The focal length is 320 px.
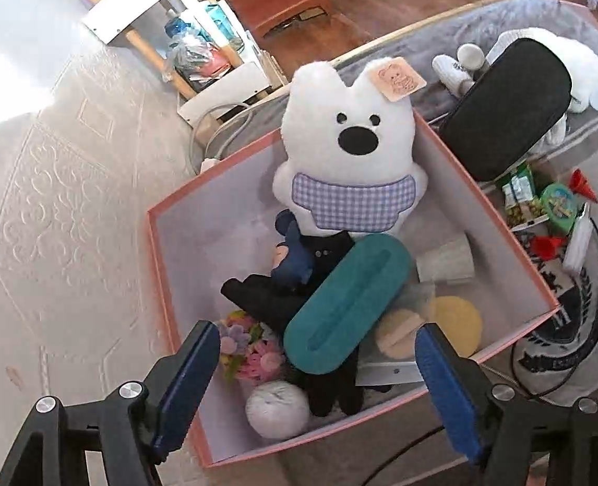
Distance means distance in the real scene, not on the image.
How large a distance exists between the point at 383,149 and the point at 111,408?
0.29 metres

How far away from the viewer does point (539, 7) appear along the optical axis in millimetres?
399

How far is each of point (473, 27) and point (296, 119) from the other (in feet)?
1.53

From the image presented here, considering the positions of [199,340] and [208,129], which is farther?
[208,129]

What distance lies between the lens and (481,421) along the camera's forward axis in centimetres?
6.3

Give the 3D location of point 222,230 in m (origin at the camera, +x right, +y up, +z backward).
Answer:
(-0.109, 0.017, -0.451)

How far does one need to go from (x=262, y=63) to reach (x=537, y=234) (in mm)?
919

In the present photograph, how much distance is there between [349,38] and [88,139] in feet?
3.94

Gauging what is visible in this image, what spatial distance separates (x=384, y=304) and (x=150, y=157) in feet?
1.31

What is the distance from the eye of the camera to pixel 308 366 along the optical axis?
0.29 meters

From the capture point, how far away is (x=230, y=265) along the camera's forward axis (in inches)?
17.44

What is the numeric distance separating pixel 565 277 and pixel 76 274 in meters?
0.52

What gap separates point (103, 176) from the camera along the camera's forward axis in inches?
13.03

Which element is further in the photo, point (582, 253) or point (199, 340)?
point (582, 253)

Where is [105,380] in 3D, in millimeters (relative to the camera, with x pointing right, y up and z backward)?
(-158, -112, -211)

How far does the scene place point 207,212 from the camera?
411 mm

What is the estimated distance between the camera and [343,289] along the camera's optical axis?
1.001 ft

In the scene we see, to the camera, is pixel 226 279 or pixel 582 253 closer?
pixel 582 253

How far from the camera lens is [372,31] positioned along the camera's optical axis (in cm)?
112.2

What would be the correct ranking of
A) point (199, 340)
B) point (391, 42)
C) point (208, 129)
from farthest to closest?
point (208, 129) > point (391, 42) > point (199, 340)

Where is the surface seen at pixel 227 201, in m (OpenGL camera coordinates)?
(-0.092, 0.054, -0.410)

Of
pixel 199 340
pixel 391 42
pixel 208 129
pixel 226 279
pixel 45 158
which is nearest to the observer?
pixel 199 340

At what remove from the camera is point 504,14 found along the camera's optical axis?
434mm
